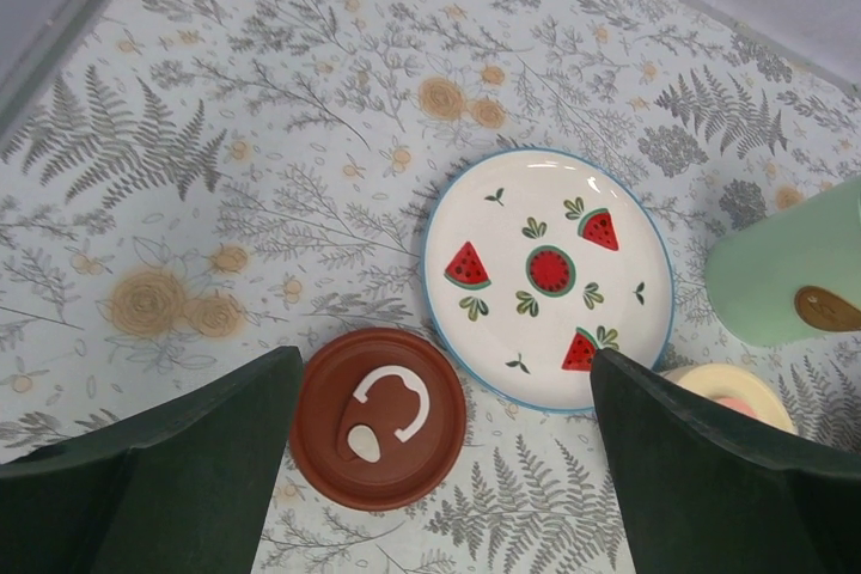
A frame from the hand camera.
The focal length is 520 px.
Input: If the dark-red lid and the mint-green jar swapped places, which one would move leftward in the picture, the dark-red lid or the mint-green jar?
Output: the mint-green jar
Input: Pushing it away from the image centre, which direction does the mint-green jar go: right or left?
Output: right
